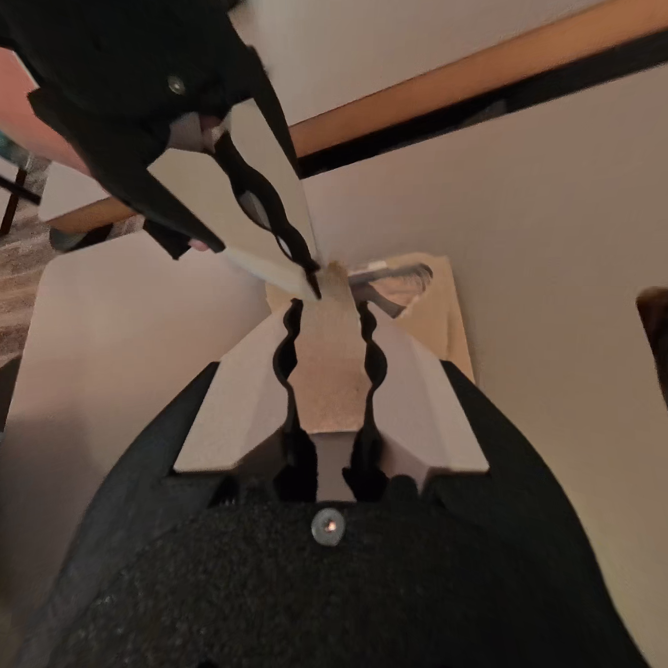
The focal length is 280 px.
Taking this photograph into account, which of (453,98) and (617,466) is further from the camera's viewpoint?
(453,98)

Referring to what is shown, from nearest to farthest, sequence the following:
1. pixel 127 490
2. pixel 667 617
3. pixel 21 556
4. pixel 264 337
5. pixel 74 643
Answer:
1. pixel 74 643
2. pixel 127 490
3. pixel 264 337
4. pixel 667 617
5. pixel 21 556

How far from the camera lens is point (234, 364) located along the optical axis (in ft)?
0.30

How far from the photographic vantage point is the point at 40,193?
6.144ft

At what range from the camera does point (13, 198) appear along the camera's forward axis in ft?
6.25

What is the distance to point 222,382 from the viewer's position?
8.6cm

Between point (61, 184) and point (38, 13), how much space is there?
0.37 metres

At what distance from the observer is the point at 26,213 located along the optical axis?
1.85 meters

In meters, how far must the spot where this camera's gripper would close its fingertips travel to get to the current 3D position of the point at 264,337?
0.06

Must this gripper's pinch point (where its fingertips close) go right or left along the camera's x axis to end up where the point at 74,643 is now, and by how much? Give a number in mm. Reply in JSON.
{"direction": "left", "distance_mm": 34}

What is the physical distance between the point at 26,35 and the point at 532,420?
0.27 metres

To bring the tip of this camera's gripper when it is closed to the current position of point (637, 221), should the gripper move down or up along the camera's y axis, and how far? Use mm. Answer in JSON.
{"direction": "up", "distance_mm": 54}

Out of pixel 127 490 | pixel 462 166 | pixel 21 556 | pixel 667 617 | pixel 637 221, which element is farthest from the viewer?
pixel 21 556

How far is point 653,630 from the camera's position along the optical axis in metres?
0.13

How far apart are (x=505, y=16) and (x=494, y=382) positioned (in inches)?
10.45

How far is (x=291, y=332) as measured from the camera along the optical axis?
109 millimetres

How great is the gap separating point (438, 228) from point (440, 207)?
1.8cm

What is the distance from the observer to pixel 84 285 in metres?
0.34

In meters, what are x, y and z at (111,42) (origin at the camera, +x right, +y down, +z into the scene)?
(-0.078, -0.101, 0.098)

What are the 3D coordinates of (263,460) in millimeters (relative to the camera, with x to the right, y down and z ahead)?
(-17, 30, 67)

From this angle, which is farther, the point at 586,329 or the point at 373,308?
the point at 586,329

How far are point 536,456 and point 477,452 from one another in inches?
0.52

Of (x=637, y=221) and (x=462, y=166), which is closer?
(x=637, y=221)

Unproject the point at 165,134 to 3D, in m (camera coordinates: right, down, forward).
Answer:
(-0.069, -0.081, 0.114)

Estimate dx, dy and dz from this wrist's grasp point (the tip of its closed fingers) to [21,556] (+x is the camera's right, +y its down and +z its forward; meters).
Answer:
(-0.296, 0.227, 0.114)

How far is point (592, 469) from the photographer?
152 mm

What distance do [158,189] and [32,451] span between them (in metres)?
0.36
